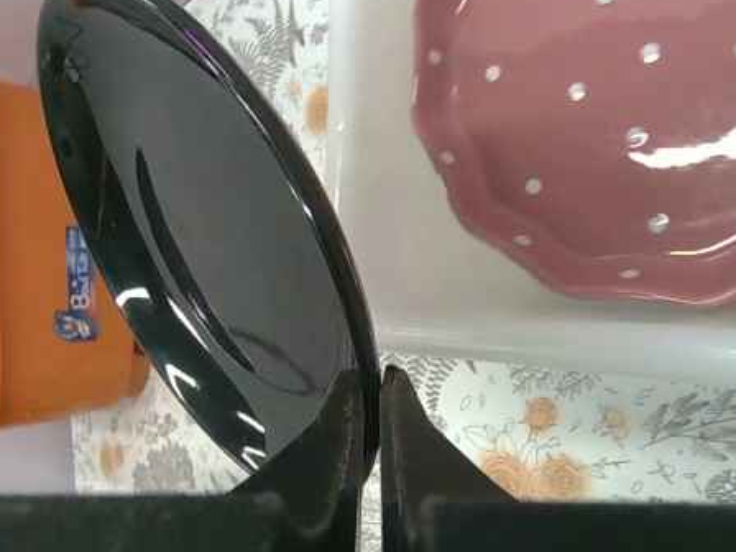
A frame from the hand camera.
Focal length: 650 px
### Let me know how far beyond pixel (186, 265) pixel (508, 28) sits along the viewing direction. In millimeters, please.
about 56mm

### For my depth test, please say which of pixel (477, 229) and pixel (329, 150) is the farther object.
pixel (329, 150)

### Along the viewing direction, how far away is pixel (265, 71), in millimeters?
about 573mm

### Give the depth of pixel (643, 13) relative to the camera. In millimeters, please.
about 237mm

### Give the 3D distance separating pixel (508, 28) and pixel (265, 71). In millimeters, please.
about 348mm

